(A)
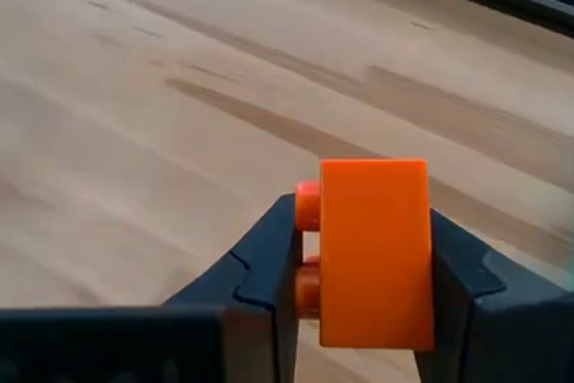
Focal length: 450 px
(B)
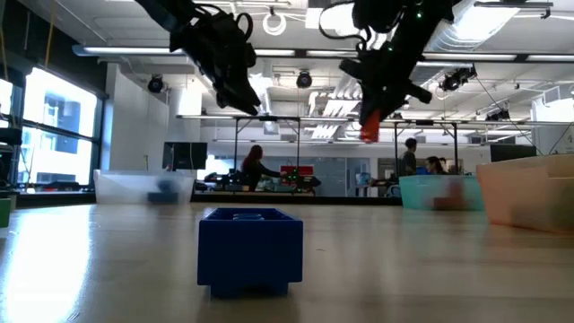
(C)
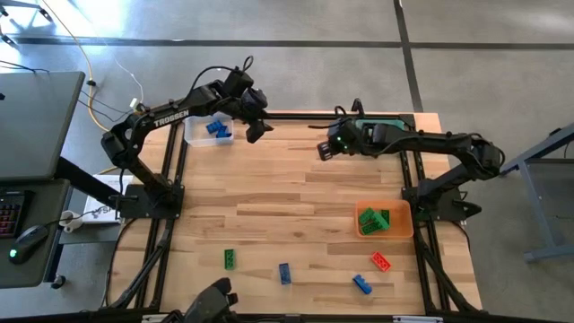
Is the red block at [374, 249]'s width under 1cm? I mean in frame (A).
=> No.
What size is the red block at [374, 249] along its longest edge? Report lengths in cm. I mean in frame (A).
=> 3.3cm.
